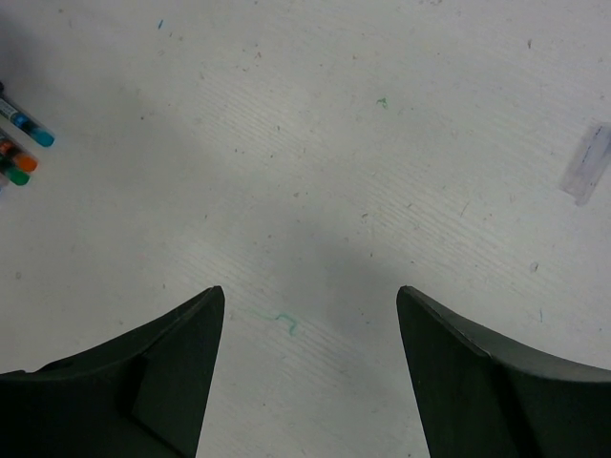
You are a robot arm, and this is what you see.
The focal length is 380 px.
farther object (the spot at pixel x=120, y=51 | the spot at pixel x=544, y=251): The spot at pixel x=120, y=51
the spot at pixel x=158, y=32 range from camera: 0.251 m
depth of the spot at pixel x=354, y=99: 0.231 m
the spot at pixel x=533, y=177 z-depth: 0.214 m
